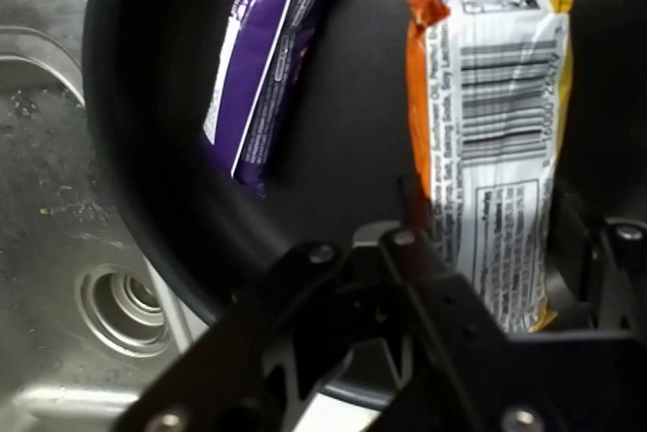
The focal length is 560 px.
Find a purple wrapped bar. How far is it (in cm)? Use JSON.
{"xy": [270, 41], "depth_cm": 25.7}
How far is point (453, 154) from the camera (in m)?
0.14
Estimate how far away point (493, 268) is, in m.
0.16
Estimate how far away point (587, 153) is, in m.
0.26
